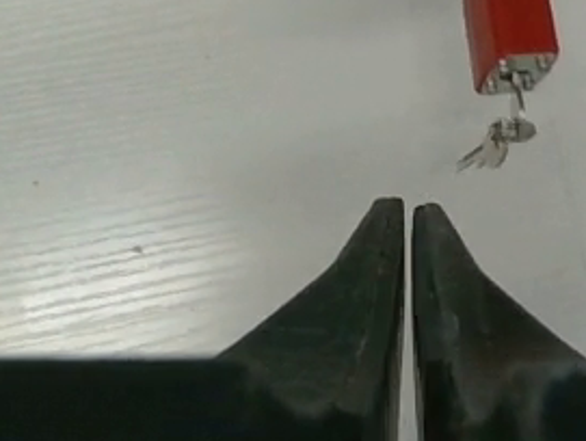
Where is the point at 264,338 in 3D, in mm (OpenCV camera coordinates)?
(-3, 12, 91)

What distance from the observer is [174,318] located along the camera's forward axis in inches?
13.04

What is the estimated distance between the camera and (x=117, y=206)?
0.332 meters

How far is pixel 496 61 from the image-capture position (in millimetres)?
207

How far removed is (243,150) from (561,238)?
13.3cm

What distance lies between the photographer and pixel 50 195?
1.087 ft

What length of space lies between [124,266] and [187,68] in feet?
0.259

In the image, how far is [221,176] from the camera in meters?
0.333

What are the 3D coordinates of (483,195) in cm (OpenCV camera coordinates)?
(7.7, -1.0, 33.6)

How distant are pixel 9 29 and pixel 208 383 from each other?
322 mm

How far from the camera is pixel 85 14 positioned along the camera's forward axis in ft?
1.094

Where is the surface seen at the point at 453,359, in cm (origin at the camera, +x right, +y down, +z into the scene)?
(1.5, 1.3, 8.1)

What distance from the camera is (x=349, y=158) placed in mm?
335

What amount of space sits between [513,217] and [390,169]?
0.054 meters

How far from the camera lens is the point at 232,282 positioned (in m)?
0.332

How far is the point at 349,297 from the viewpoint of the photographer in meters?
0.101

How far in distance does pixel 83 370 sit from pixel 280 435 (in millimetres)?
13

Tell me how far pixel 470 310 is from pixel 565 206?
260 millimetres
